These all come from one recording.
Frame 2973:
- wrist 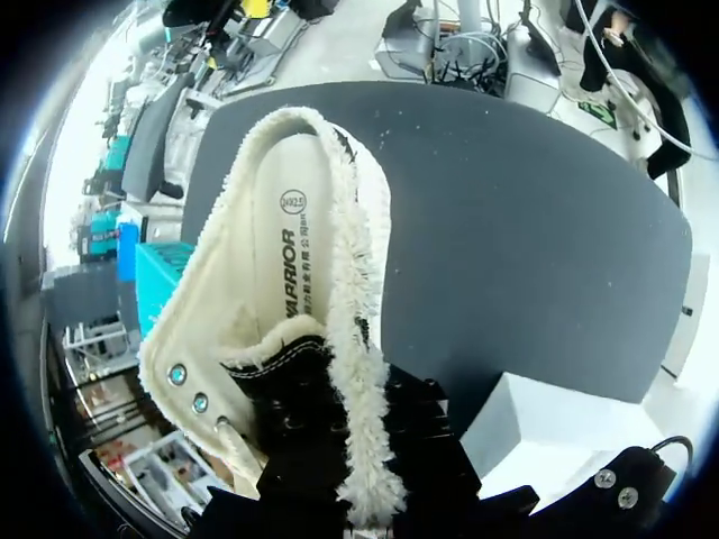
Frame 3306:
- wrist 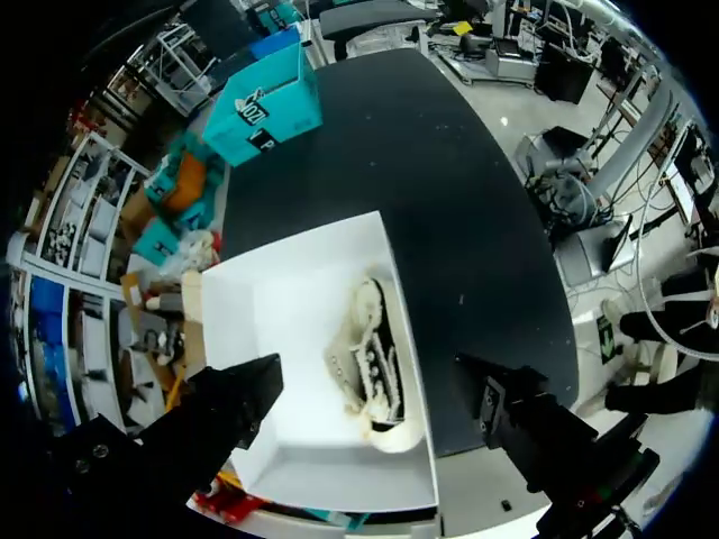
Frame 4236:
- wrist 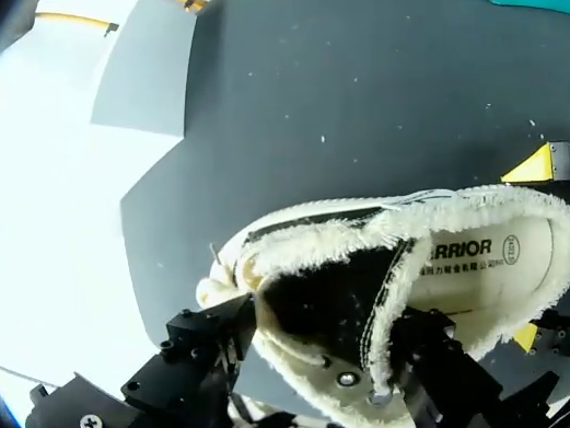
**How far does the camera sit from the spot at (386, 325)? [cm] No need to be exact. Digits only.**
8

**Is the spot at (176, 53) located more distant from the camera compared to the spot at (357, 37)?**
Yes

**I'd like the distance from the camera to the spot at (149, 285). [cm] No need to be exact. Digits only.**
39

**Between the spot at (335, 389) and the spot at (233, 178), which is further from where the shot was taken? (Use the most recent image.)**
spot at (233, 178)

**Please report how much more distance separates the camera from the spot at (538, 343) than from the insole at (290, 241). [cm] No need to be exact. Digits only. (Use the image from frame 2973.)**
15

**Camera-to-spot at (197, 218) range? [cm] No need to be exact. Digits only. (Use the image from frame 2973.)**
48

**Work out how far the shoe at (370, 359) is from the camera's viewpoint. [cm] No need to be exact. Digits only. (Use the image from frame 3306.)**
26

